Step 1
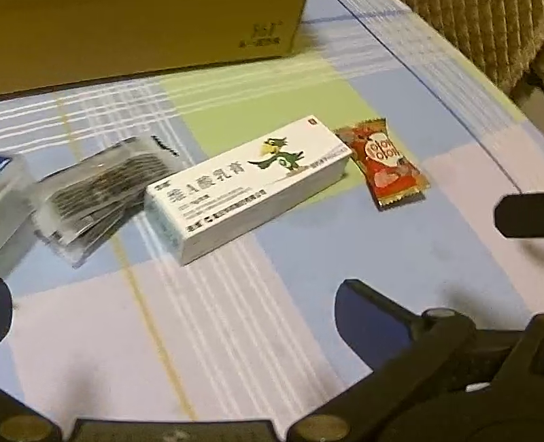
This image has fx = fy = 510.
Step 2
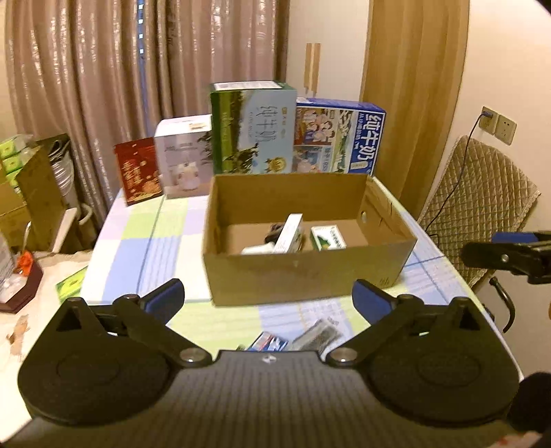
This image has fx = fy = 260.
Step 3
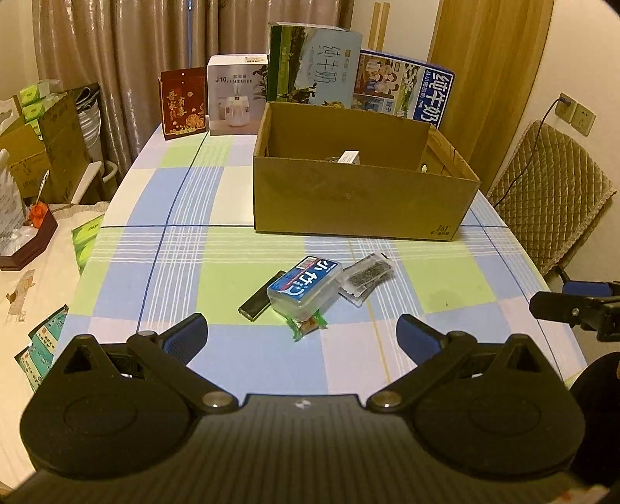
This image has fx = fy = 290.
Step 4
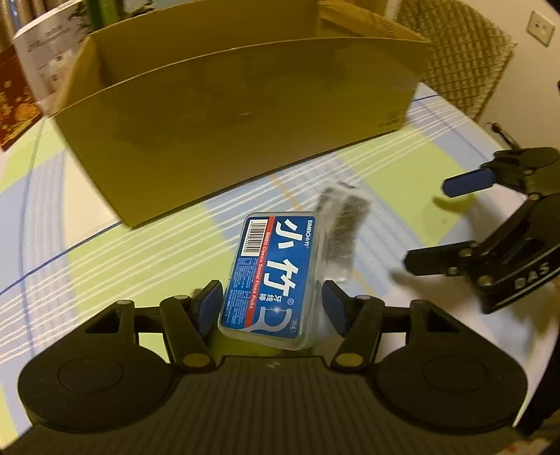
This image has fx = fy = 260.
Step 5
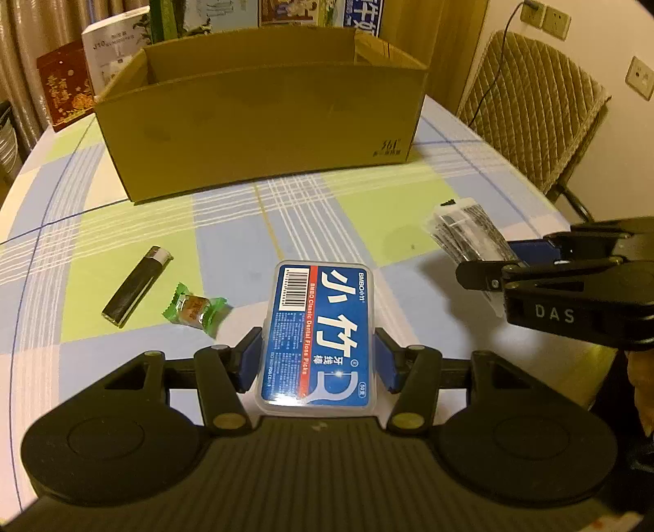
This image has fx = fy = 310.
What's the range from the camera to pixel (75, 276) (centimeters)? approximately 22.7 centimeters
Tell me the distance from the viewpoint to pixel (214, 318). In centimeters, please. approximately 21.8 centimeters
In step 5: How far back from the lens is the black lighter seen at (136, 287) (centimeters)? approximately 21.8 centimeters
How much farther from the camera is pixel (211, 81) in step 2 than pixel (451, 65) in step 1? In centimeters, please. 78.7 centimeters
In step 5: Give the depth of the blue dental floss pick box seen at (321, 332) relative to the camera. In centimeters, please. approximately 13.3 centimeters
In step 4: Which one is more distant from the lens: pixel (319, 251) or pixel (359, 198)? pixel (359, 198)
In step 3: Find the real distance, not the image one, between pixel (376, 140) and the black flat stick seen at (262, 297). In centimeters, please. approximately 38.3 centimeters
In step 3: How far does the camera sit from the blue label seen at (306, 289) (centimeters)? approximately 31.0 centimeters
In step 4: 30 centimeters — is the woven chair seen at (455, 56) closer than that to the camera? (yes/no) no
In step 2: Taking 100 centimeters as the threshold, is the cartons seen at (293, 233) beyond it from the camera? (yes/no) no
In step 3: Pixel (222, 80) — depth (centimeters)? approximately 53.1 centimeters
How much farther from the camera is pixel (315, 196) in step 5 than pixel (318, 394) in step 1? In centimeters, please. 6.9 centimeters
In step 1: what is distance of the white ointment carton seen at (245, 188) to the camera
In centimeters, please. approximately 27.2 centimeters
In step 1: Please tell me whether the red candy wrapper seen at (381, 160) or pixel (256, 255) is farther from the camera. the red candy wrapper seen at (381, 160)
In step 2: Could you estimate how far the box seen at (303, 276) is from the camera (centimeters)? approximately 37.1 centimeters
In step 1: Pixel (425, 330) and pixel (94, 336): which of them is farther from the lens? pixel (94, 336)
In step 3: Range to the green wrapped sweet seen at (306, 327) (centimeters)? approximately 31.3 centimeters
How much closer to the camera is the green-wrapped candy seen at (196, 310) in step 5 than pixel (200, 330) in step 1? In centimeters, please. 4.2 centimeters
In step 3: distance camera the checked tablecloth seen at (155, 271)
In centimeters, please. approximately 35.5 centimeters
